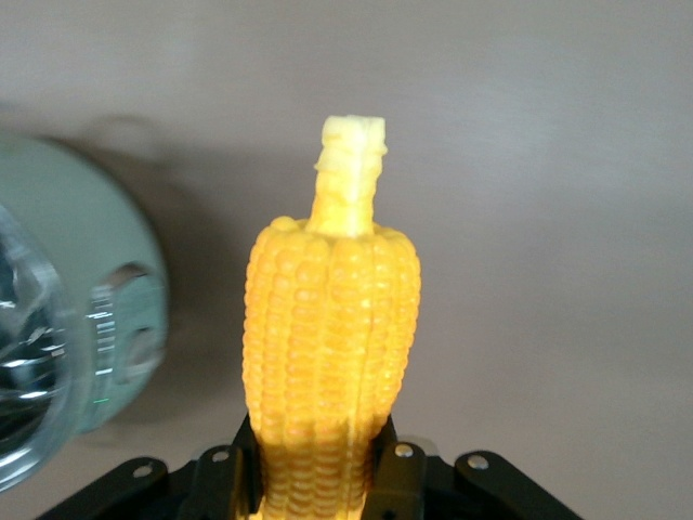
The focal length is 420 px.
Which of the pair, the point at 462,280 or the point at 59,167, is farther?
the point at 462,280

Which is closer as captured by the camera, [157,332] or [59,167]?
[59,167]

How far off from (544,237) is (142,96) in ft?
1.141

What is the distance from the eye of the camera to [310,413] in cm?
11.4

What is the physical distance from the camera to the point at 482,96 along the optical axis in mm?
324

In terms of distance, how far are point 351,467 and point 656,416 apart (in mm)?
409

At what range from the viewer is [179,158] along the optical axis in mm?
343

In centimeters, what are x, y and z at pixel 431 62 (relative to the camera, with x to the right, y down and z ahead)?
(6.3, -15.3, 31.9)

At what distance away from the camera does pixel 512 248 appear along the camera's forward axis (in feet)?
1.167

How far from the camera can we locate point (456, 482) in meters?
0.108

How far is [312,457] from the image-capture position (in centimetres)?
11.9

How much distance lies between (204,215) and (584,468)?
43.6cm

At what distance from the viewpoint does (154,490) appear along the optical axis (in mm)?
104

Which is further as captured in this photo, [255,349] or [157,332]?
[157,332]

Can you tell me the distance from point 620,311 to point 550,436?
0.452 ft

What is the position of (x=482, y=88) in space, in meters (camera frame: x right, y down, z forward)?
(0.103, -0.134, 0.323)

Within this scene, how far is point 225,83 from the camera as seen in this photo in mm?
327

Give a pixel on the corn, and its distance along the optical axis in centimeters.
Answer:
[330, 367], 10.9 centimeters
